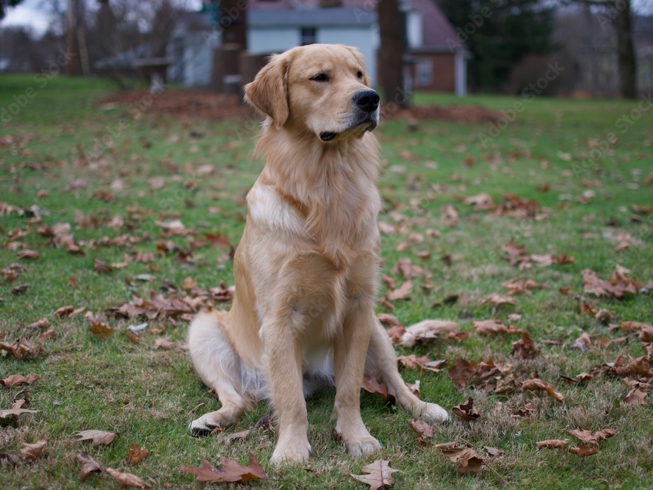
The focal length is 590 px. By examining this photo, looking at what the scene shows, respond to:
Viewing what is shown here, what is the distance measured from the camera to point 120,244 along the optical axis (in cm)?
541

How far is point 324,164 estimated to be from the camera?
297 cm

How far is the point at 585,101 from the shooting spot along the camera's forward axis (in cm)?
2402

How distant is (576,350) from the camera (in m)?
3.67

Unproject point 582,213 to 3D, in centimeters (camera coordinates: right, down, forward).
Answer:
(302, -37, 692)

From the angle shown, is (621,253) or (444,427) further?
(621,253)

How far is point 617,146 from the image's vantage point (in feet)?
39.2

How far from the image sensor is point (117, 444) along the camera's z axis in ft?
8.49

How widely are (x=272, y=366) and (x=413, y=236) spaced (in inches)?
137

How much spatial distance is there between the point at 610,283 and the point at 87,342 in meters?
3.79

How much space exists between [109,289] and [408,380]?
239 centimetres

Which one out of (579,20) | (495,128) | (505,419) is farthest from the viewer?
(579,20)

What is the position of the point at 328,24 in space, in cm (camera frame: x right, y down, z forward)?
(12, -1247, 3310)

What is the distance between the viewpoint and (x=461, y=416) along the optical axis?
115 inches

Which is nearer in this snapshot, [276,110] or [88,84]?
[276,110]

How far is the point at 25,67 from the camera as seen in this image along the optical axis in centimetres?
4168

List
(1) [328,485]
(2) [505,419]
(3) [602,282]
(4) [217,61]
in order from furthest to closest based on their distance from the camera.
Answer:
1. (4) [217,61]
2. (3) [602,282]
3. (2) [505,419]
4. (1) [328,485]

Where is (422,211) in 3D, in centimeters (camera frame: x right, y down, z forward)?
(116, -41, 708)

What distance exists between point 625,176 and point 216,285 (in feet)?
23.4

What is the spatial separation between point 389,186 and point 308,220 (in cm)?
562

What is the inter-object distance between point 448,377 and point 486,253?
2.41 metres

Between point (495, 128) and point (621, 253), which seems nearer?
point (621, 253)

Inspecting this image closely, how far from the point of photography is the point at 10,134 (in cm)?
1101
